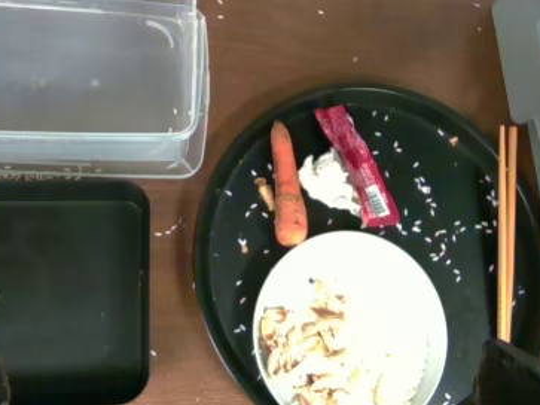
Depth-wise, along the approach, the carrot at pixel x=292, y=210 lies in front of the fingers by 13.1 inches.
The side of the gripper that the carrot at pixel x=292, y=210 is on is the right.
